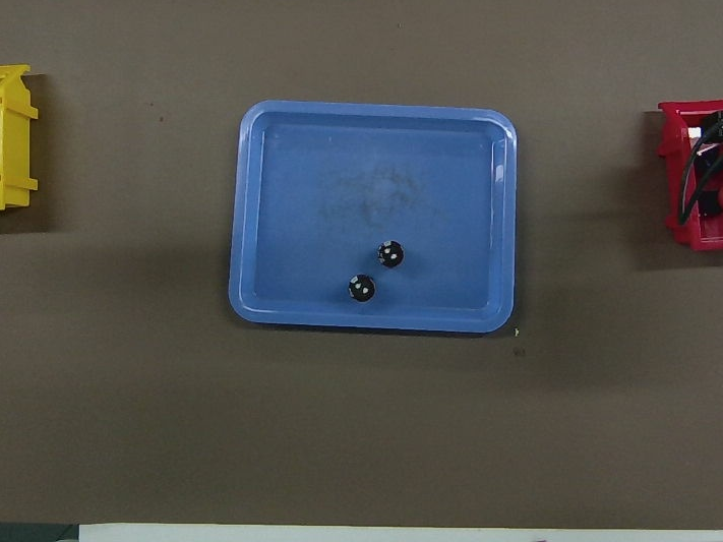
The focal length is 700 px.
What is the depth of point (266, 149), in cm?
85.5
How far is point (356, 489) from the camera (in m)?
0.815
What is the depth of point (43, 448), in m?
0.814
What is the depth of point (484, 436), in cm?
82.0
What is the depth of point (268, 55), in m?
0.880
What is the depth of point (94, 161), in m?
0.854
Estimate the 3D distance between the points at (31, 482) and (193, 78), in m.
0.513
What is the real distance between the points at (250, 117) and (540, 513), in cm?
57.9
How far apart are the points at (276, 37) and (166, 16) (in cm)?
14.2
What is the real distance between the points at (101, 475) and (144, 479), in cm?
5.1
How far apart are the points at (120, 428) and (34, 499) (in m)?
0.127
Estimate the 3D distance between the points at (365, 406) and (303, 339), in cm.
10.8
